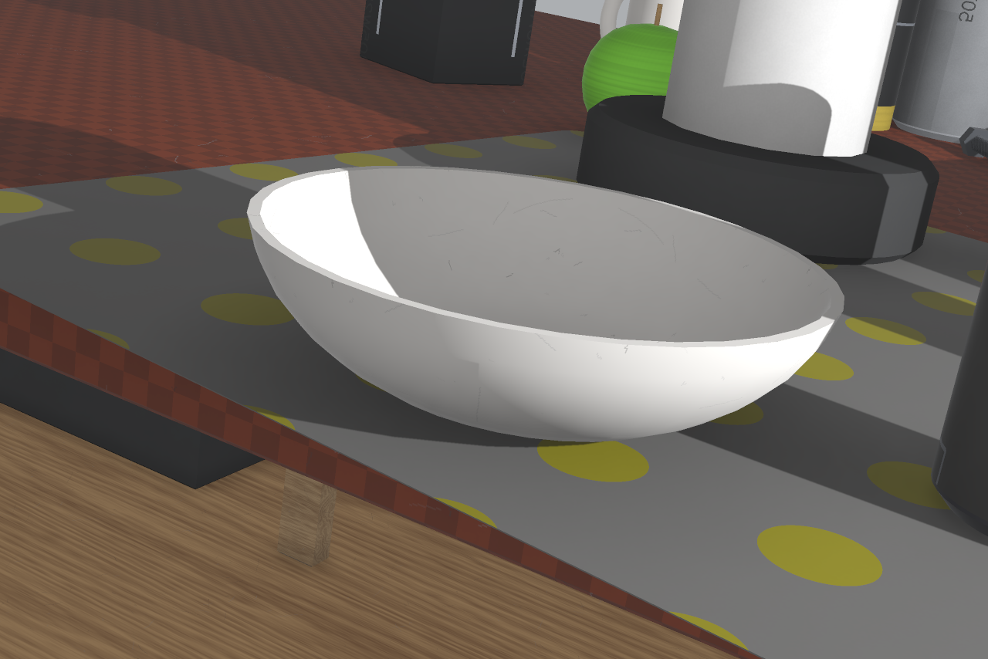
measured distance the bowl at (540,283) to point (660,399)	0.12 m
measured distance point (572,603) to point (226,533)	0.48 m
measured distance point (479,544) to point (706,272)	0.11 m
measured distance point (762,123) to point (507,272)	0.17 m
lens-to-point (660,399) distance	0.29 m
